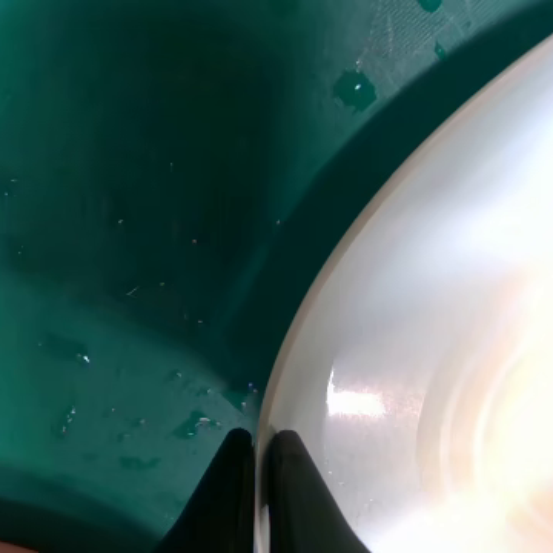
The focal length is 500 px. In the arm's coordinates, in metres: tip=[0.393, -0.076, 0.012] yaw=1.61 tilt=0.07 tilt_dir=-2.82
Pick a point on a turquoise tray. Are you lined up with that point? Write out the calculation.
Turquoise tray: pixel (0, 231)
Where the gripper would land: (260, 404)
Offset right in the picture ~ -0.051 m
Offset up in the picture ~ 0.039 m
Picture right, in the arm's axes = (cos(yaw), sin(yaw)) = (cos(1.61), sin(1.61)) = (-0.039, 0.999)
Picture up, in the arm's axes = (-sin(yaw), cos(yaw)) = (-0.999, -0.039)
Move = offset right * picture right + offset up * picture up = -0.051 * (-0.039, 0.999) + 0.039 * (-0.999, -0.039) = (-0.037, -0.052) m
Goal = tip + move = (0.393, -0.076) + (-0.037, -0.052) = (0.356, -0.128) m
Length of the move = sqrt((-0.037)**2 + (-0.052)**2) = 0.064 m
Lined up (within 0.02 m)? 0.064 >= 0.02, so no
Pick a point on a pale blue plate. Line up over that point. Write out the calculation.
Pale blue plate: pixel (506, 309)
Where the gripper would land: (260, 404)
Offset right in the picture ~ 0.047 m
Offset up in the picture ~ 0.025 m
Picture right, in the arm's axes = (cos(yaw), sin(yaw)) = (cos(1.61), sin(1.61)) = (-0.039, 0.999)
Picture up, in the arm's axes = (-sin(yaw), cos(yaw)) = (-0.999, -0.039)
Move = offset right * picture right + offset up * picture up = 0.047 * (-0.039, 0.999) + 0.025 * (-0.999, -0.039) = (-0.027, 0.046) m
Goal = tip + move = (0.393, -0.076) + (-0.027, 0.046) = (0.366, -0.030) m
Length of the move = sqrt((-0.027)**2 + 0.046**2) = 0.053 m
Lined up already (within 0.02 m)? 0.053 >= 0.02, so no
